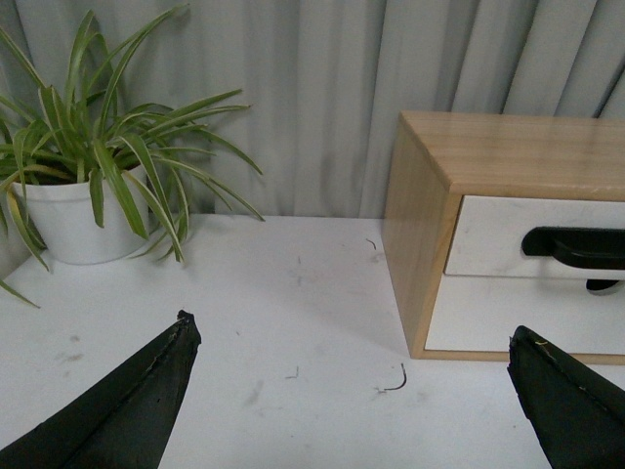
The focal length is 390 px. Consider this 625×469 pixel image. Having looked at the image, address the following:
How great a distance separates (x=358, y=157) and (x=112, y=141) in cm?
36.3

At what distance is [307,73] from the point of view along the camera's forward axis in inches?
22.41

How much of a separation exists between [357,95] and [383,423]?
0.45 m

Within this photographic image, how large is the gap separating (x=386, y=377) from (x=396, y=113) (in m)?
0.38

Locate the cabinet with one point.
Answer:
(508, 157)

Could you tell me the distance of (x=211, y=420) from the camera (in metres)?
0.36

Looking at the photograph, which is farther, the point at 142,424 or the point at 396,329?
the point at 396,329

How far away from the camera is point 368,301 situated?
0.52m

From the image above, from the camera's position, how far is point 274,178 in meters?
0.67

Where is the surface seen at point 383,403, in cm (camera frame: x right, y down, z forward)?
(7.0, 16.1, 38.5)

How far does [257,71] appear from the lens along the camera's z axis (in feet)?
1.89

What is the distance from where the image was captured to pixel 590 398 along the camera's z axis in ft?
0.24

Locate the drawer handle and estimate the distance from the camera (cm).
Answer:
(576, 247), 32.9 cm

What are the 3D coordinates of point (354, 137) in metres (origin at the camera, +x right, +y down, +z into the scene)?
(0.068, -0.164, 0.622)

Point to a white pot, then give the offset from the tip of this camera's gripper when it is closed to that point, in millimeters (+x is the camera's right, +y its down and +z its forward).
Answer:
(73, 220), offset (-322, -47, 406)

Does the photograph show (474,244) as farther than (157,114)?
No

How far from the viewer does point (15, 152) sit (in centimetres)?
43.7

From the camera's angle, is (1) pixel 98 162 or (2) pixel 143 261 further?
(2) pixel 143 261

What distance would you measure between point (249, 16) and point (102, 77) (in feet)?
0.79

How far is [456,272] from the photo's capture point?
36.3 cm
